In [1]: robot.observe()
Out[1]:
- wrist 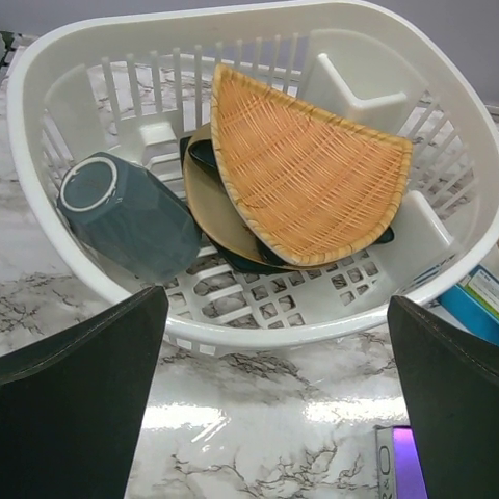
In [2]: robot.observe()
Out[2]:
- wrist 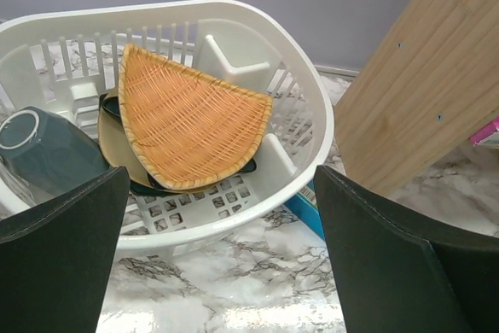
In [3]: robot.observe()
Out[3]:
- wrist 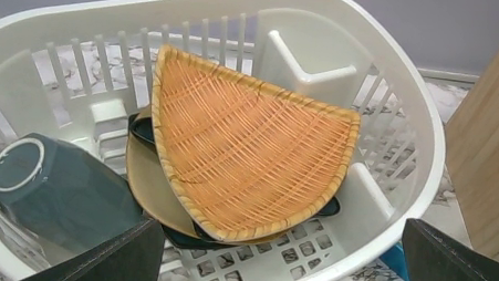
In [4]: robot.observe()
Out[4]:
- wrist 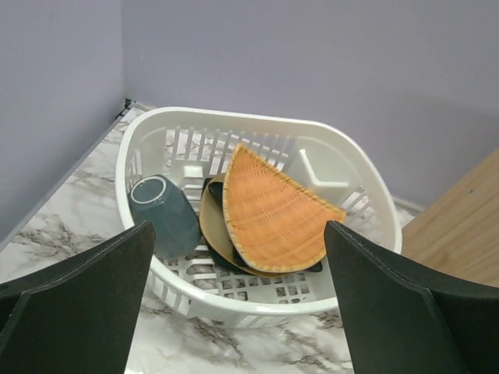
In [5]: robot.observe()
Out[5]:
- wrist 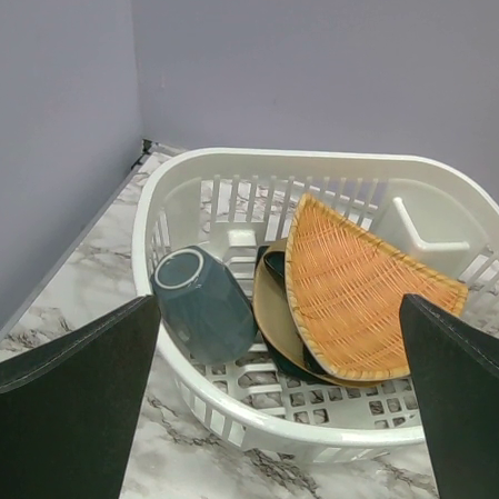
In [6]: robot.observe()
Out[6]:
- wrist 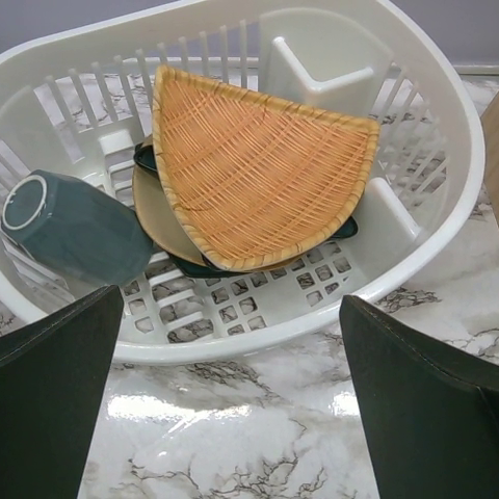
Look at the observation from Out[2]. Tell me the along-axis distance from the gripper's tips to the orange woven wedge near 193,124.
23.4 centimeters

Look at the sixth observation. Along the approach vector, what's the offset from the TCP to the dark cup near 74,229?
13.6 centimeters

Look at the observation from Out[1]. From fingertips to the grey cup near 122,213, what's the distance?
19.5 centimeters

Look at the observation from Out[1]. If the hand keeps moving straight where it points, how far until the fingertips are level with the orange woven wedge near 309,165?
27.4 centimeters

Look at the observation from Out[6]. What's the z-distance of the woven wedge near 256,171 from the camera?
40.8 centimeters

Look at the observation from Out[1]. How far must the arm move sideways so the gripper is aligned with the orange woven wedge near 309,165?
right by 2.7 centimeters

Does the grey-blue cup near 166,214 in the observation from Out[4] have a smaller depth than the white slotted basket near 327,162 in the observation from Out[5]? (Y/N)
Y

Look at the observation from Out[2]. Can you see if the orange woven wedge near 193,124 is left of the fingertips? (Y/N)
Y

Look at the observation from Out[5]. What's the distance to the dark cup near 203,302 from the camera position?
38.6 centimeters

